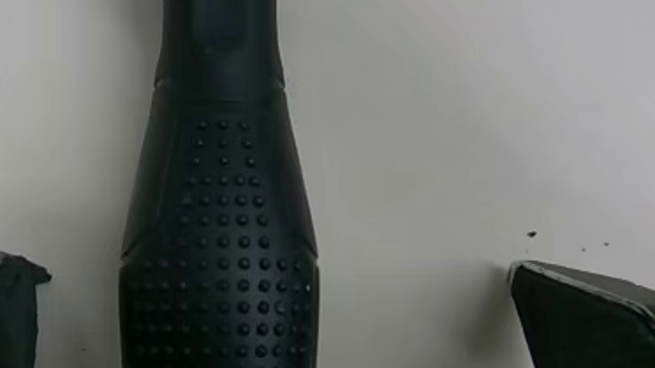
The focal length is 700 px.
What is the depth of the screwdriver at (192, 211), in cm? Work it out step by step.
Actual span ≈ 2.2 cm
Endpoints: (129, 211), (309, 211)
Apparent span = 309 - 129 = 180 px
Distance = focal length × actual span / apparent span = 700 × 2.2 / 180 = 8.6 cm
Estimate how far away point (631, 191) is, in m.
0.106
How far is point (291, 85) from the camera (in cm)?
10.3
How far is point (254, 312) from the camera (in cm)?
8.1
